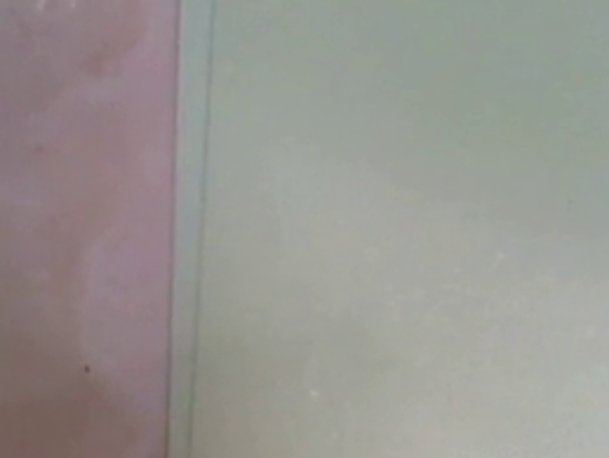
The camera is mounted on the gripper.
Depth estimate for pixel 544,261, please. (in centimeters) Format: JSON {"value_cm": 9.6}
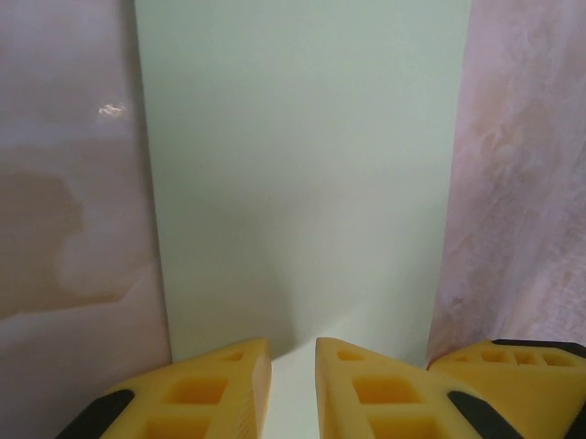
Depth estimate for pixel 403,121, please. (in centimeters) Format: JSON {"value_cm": 10.0}
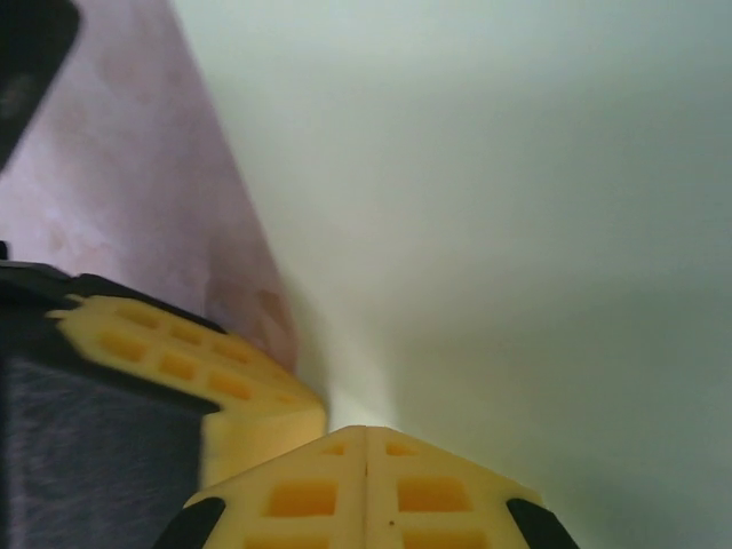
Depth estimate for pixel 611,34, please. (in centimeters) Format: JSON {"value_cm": 6.9}
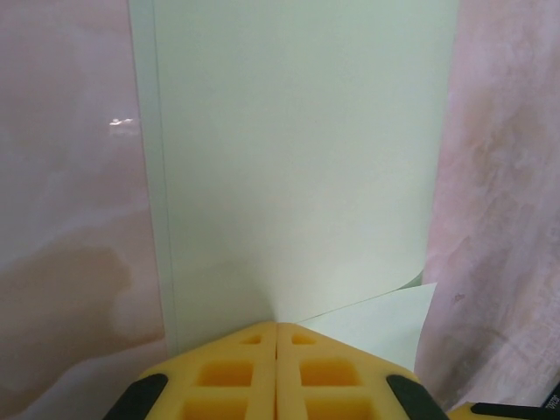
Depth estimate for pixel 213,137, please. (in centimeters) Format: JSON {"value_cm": 7.1}
